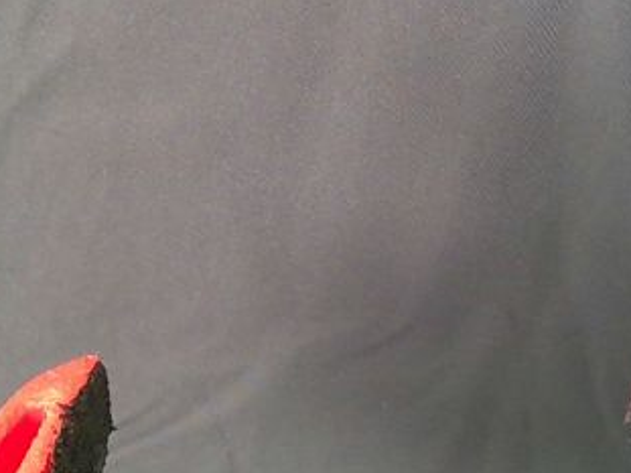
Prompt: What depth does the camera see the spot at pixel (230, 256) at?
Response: 21.3 cm

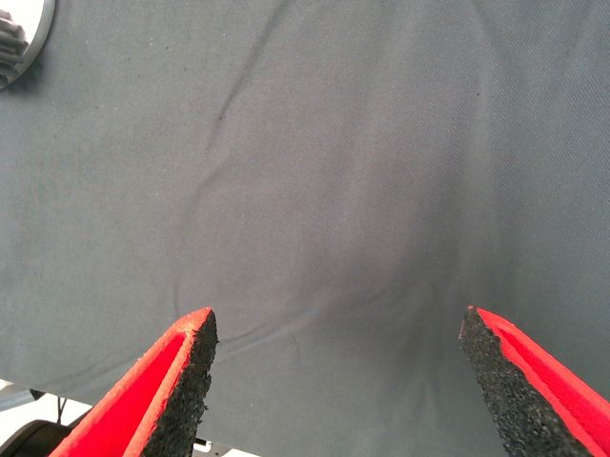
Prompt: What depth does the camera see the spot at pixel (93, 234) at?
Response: 22.0 cm

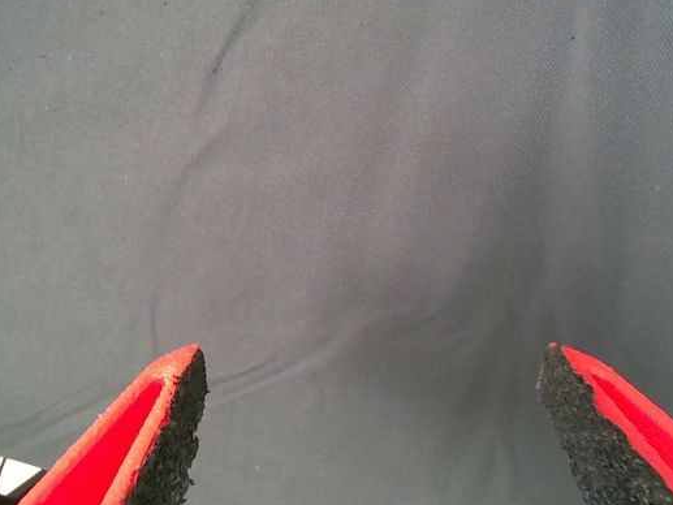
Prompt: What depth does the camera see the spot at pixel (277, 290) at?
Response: 21.6 cm

